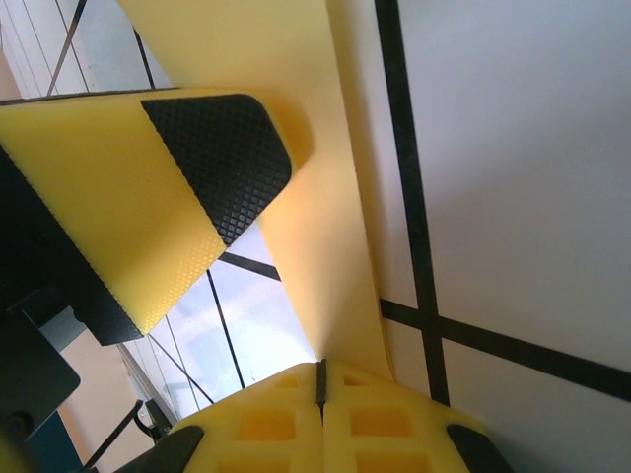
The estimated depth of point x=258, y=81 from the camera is 0.076 m.
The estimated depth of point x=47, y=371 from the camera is 0.092 m.
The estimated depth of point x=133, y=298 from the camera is 0.082 m.
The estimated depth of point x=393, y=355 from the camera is 0.075 m.
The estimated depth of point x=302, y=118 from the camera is 0.071 m.
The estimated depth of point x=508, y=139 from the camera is 0.045 m.
